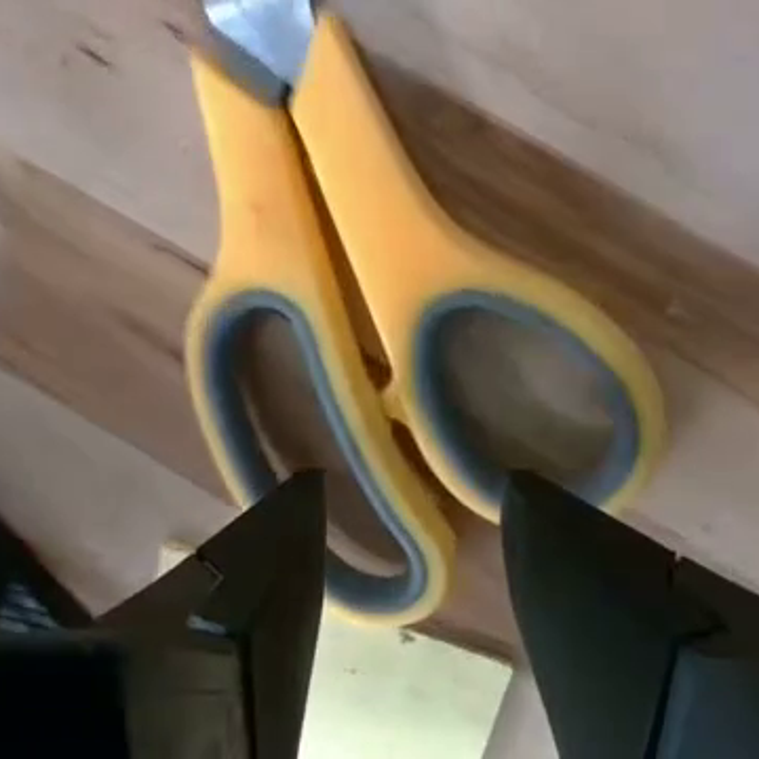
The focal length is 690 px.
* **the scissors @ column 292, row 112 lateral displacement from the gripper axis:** 2.2 centimeters left
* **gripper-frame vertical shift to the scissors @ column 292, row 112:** 5.9 centimeters up
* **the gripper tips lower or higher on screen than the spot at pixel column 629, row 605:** higher
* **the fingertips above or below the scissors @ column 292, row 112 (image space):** below
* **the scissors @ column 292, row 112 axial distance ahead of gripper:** 1.9 centimeters
